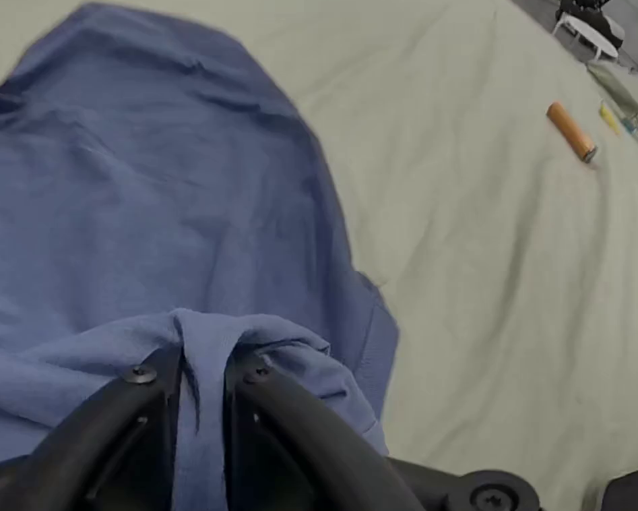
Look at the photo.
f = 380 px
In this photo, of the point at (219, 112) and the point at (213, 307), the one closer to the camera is the point at (213, 307).
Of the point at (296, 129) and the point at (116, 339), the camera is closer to the point at (116, 339).
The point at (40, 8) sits 28.2 cm from the camera.
